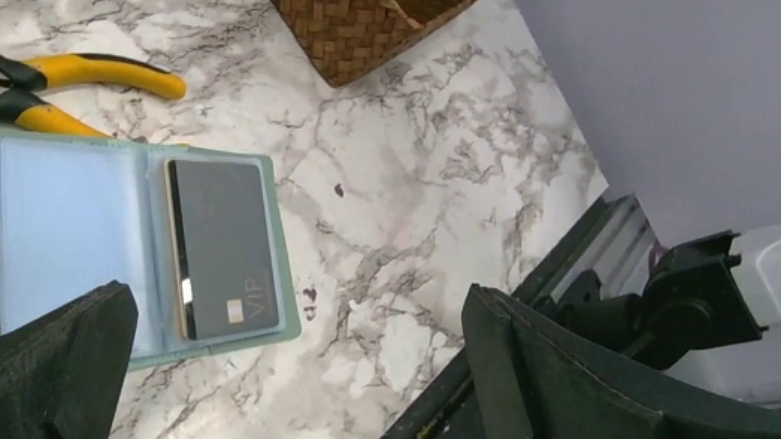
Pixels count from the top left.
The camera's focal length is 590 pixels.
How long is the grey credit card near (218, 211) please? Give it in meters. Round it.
About 0.09 metres.
